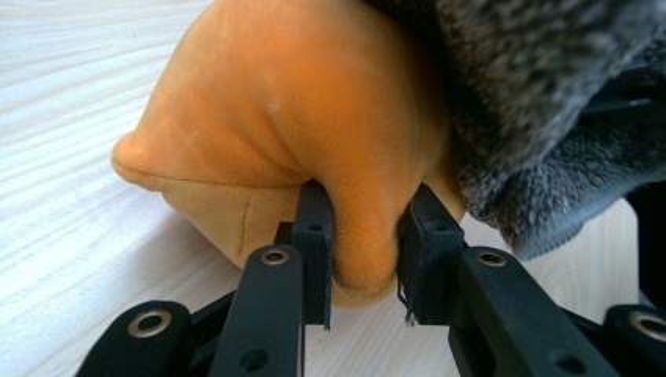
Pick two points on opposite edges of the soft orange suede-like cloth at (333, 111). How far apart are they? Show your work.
Real size ≈ 8.9 cm
Edge pixels: (225, 253), (398, 27)
Size in the image = √((398 − 225)² + (253 − 27)²) = 285 px
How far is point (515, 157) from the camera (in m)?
0.087
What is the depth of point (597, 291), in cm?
24.7
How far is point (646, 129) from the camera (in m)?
0.093
